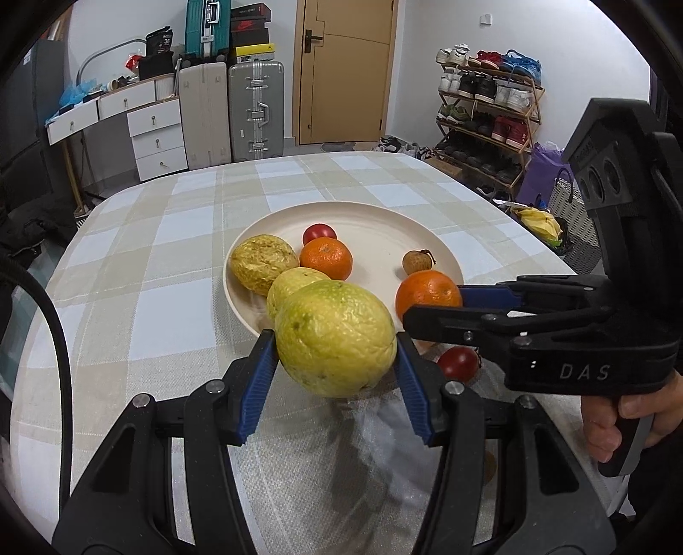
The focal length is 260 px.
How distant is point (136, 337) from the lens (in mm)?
167

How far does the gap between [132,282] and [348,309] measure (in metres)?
0.244

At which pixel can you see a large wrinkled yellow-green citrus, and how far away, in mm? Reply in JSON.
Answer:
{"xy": [335, 337], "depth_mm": 95}

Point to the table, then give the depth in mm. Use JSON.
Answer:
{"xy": [170, 239], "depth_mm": 271}

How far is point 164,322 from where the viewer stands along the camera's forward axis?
183mm

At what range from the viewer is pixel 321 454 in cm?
12.2

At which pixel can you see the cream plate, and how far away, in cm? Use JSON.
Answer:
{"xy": [383, 222], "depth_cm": 27.8}

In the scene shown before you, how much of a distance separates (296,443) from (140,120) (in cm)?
204.0

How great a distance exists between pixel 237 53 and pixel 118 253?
1.851m

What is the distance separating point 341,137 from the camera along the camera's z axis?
274.1 cm

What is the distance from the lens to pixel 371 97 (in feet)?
8.177

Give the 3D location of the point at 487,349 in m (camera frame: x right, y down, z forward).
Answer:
(0.064, 0.034, 0.092)

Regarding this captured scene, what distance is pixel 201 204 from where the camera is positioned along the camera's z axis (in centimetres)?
33.9

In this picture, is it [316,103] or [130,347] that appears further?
[316,103]

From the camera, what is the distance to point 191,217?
0.310 metres

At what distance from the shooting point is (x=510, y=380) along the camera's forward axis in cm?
6.9

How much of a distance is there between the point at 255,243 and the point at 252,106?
5.923ft

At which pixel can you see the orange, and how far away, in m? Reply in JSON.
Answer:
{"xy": [426, 293], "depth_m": 0.138}

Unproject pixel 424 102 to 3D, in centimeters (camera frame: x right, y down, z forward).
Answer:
(90.6, -167.4, 215.2)

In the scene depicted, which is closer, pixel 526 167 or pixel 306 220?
pixel 306 220

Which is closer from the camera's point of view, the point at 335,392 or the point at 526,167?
the point at 335,392
